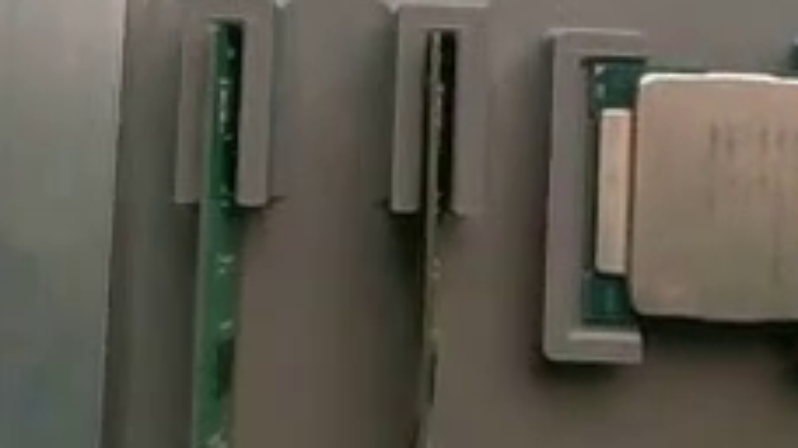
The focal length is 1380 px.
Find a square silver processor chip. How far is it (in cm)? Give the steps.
Pixel: (736, 152)
Endpoints: (733, 321), (742, 76)
Span in the image = sqrt((742 - 733)^2 + (321 - 76)^2) = 245 px
Real span ≈ 4.3 cm
Depth = focal length * real span / span in the image = 1380 * 4.3 / 245 = 24.2 cm
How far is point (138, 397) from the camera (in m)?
0.254
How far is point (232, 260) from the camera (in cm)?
24.5
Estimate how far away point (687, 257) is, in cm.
24.0
